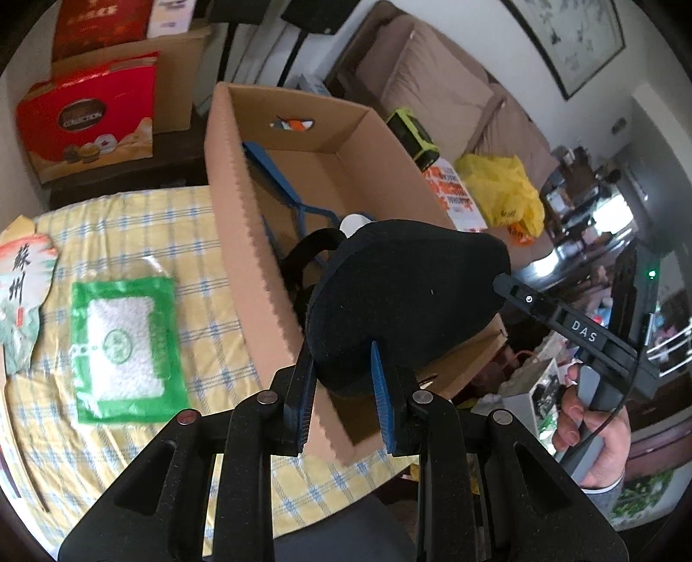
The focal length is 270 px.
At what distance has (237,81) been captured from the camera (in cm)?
72.8

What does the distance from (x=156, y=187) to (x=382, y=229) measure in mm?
629

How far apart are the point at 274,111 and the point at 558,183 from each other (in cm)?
279.8

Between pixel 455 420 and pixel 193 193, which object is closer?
pixel 455 420

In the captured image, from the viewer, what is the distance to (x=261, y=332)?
18.7cm

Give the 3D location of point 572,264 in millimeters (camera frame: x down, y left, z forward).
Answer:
(-158, -2467, 2090)

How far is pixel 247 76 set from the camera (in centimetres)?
72.3

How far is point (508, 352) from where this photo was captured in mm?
1158

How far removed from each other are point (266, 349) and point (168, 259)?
0.503 feet

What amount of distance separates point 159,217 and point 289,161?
0.210 meters

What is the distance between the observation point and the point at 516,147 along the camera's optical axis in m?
1.153

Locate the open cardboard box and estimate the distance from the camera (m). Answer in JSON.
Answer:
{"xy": [242, 225], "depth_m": 0.177}

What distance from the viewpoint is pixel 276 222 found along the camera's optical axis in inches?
12.27

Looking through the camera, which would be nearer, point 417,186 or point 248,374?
point 248,374

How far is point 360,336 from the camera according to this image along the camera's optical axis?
0.385 ft

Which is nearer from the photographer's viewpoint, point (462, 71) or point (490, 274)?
point (490, 274)

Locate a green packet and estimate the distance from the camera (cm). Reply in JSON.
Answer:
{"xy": [126, 342], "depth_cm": 17.3}

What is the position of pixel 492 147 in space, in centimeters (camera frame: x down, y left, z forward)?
(-67.9, -76.8, 110.5)

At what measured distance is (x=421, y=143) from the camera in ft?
1.667

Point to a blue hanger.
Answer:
(277, 182)

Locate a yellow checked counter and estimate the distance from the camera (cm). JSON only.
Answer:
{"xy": [130, 225], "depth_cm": 22.3}
